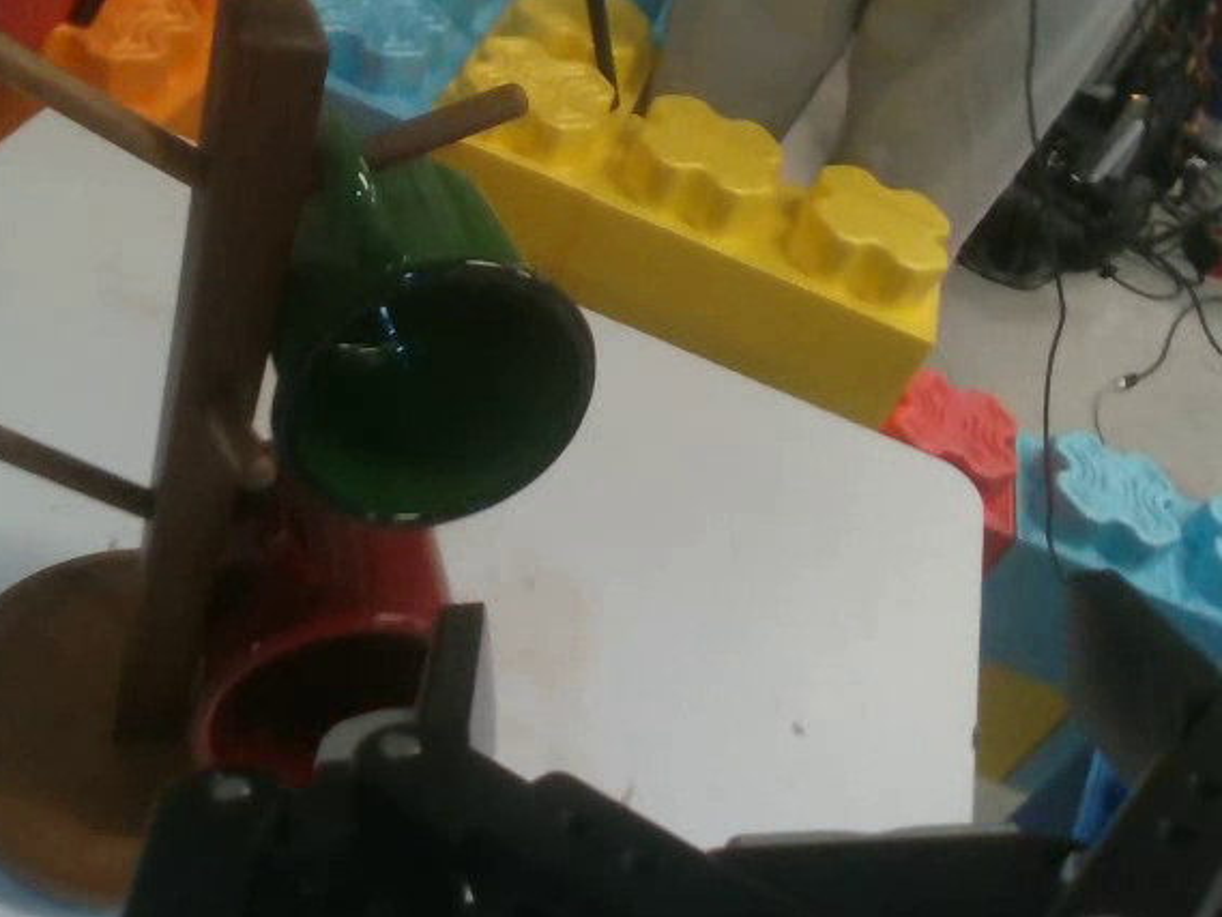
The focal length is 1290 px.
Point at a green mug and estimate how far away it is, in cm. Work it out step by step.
Location: (437, 366)
Edges: (394, 521), (474, 186)
Apparent span = √((474 − 394)² + (521 − 186)²) = 344 px
Physical span ≈ 9.9 cm
Distance = focal length × physical span / apparent span = 1290 × 9.9 / 344 = 37.1 cm
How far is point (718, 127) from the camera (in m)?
1.072
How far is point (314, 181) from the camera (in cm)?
33.4
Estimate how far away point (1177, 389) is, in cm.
196.8
